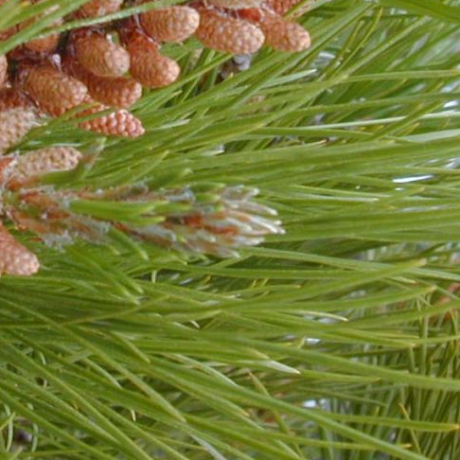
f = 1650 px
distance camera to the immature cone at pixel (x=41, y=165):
29 centimetres
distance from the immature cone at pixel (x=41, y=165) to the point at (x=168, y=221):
3 centimetres
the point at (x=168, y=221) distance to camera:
28 centimetres
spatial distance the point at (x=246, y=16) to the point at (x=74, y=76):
3 centimetres
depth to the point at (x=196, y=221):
27 centimetres
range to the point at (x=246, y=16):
31 centimetres
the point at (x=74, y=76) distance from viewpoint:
30 centimetres
